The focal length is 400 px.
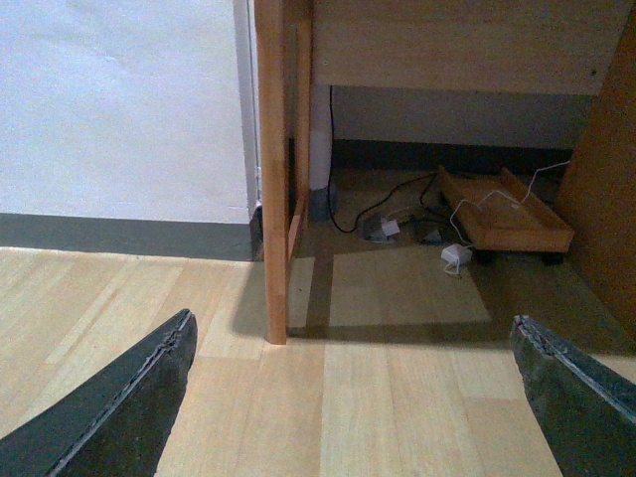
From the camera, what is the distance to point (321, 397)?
673mm

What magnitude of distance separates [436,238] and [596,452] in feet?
3.566

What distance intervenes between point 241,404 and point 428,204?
2.983ft

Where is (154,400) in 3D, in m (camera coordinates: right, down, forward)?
(-0.033, 0.032, 0.079)

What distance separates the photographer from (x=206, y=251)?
3.498ft

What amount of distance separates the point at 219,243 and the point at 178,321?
1.018m

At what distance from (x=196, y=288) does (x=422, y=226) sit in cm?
66.9

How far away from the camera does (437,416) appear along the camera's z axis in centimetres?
64.1

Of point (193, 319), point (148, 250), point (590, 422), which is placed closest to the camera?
point (590, 422)

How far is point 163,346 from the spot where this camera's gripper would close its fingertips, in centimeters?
4.5

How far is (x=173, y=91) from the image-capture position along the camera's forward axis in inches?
36.46

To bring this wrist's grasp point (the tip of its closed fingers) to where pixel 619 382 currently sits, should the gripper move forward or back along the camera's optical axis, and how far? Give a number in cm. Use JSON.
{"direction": "back", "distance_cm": 2.7}

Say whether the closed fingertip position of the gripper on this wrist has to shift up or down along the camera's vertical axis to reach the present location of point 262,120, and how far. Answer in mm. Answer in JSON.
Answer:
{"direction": "up", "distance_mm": 197}

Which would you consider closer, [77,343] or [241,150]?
[77,343]

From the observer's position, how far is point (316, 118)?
1.054 metres

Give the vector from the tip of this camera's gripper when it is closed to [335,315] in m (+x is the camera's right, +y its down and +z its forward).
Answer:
(0.029, 0.130, 0.744)

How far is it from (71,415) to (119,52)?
100.7cm

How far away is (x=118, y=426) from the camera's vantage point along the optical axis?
0.226 ft

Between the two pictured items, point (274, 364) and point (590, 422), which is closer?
point (590, 422)

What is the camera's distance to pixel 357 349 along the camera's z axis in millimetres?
769

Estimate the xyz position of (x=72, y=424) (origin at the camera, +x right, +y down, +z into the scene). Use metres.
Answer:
(-0.039, 0.029, 0.063)

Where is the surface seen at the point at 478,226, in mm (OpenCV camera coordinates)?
(416, -47, 1022)

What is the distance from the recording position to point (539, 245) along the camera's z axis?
0.999 metres

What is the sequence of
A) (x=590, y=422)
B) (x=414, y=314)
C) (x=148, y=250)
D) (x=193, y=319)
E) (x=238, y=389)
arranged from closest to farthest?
1. (x=590, y=422)
2. (x=193, y=319)
3. (x=238, y=389)
4. (x=414, y=314)
5. (x=148, y=250)

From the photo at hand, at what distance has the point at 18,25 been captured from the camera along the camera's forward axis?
842 mm

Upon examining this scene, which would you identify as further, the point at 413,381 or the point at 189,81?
the point at 189,81

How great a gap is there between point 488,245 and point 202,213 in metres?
0.775
